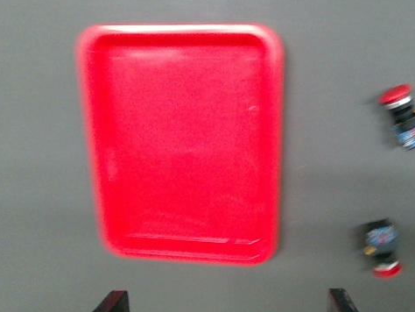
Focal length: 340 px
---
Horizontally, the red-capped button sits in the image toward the right.
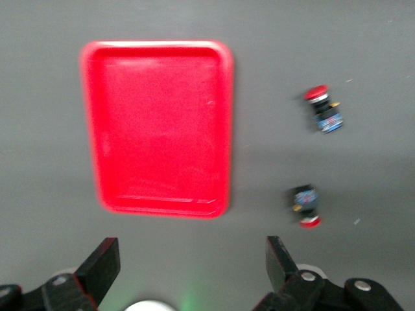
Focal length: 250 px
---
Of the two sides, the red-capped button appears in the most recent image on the right.
